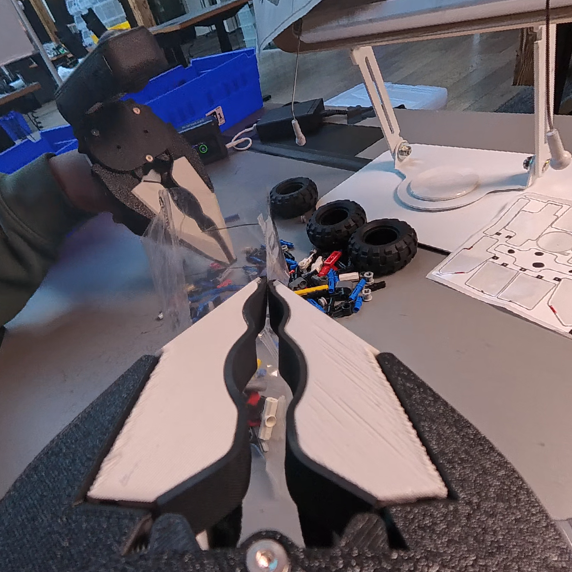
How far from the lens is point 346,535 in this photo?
0.06 m

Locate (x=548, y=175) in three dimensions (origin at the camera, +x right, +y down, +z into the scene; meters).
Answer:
(0.234, -0.095, 0.360)

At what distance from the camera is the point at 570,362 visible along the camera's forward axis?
21.8 centimetres

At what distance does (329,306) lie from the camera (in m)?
0.30

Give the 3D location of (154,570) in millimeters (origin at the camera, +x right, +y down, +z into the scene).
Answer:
(-18, 39, 46)

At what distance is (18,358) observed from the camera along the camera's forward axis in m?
0.36

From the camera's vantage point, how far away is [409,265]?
12.55 inches

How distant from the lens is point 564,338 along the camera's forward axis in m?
0.23

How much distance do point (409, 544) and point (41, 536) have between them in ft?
0.19

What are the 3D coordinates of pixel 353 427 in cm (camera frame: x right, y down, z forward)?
(1.4, 3.0, 7.5)

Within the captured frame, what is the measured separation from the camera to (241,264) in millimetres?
184

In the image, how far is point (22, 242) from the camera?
353mm

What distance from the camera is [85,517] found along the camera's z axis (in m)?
0.06

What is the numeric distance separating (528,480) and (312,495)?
0.16 meters
